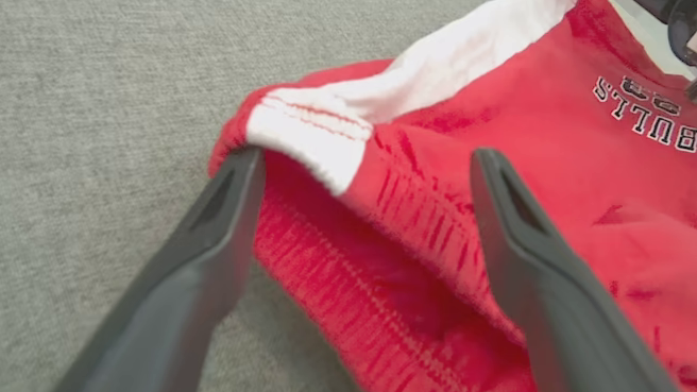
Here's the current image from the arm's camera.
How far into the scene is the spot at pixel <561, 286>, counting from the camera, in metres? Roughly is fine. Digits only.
0.08

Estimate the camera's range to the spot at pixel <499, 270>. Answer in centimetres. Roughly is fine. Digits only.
9

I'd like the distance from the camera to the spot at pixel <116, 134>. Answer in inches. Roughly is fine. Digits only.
5

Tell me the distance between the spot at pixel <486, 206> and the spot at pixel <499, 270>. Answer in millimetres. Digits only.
12

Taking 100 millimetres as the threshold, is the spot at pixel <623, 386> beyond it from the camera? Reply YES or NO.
NO.

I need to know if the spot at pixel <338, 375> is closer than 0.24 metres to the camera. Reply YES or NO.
YES.

